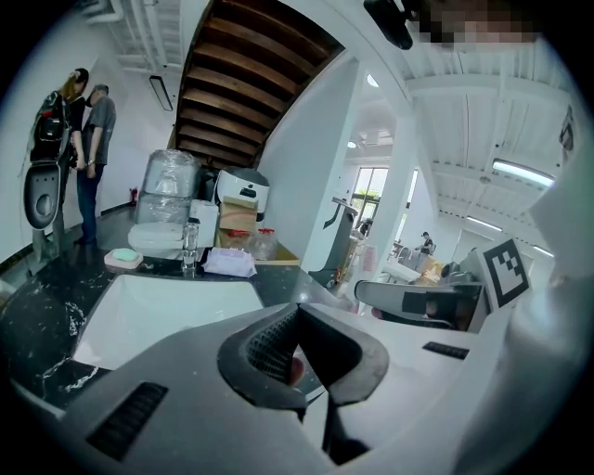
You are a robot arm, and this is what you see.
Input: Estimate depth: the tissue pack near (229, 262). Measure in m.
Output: 0.46
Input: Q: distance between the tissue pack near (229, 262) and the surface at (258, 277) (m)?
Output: 0.13
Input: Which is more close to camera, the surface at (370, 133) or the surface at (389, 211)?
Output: surface at (389, 211)
